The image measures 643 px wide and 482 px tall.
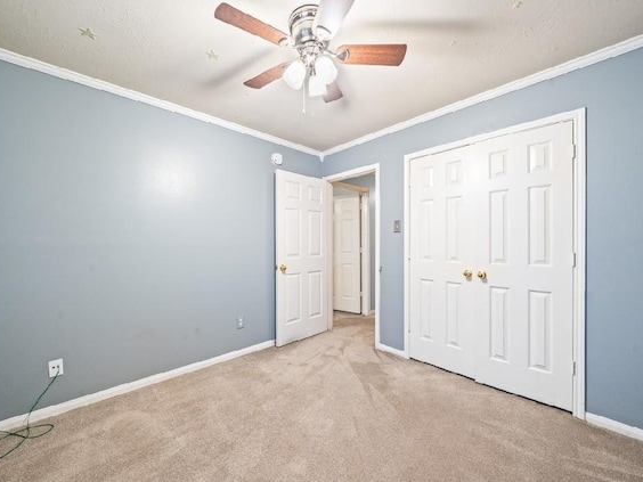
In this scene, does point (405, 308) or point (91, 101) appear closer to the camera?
point (91, 101)

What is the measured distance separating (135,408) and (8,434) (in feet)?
2.31

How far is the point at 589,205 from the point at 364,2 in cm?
192

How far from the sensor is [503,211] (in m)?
2.66

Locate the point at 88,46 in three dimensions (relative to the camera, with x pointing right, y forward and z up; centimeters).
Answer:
(-149, 213, 124)

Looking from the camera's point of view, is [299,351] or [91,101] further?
[299,351]

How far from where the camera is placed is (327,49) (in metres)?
2.00

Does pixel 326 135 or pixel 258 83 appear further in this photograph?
pixel 326 135

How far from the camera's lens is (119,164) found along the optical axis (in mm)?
2615

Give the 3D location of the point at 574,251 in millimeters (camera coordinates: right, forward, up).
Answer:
(1716, 2350, -70)

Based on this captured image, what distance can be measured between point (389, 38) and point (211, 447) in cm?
271

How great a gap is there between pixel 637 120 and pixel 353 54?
182cm

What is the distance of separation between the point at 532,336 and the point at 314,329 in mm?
2227

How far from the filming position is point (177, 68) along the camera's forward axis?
2379mm

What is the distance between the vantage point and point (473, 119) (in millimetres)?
2858

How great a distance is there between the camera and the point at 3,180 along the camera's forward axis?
216 cm

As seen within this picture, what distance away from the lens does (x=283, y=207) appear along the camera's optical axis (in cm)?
367

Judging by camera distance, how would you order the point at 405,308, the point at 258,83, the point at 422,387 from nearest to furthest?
the point at 258,83
the point at 422,387
the point at 405,308

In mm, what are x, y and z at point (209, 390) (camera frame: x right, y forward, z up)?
(-886, 2651, -1174)

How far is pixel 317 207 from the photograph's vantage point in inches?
159

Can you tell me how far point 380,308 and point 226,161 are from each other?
2.14 meters

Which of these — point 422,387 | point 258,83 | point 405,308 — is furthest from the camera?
point 405,308

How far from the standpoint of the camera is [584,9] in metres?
1.91
